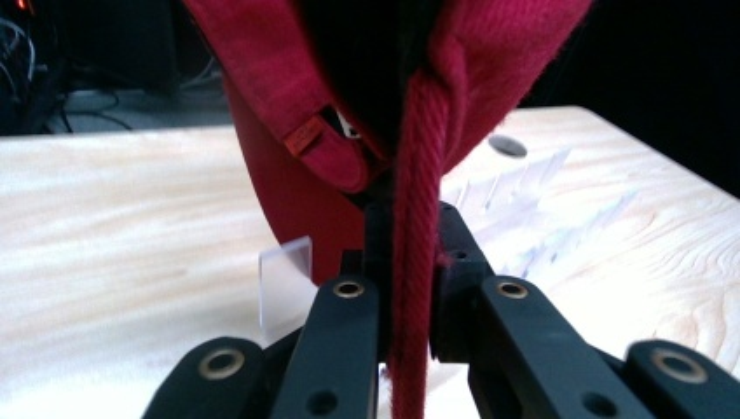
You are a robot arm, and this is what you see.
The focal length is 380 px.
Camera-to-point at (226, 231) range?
0.276 m

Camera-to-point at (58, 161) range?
0.295 m

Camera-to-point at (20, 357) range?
0.187 m

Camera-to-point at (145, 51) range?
1.337 m

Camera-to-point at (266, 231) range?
0.285 m

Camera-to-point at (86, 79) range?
1.567 m

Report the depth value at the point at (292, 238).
0.192 m

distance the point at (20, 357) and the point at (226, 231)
0.127 m

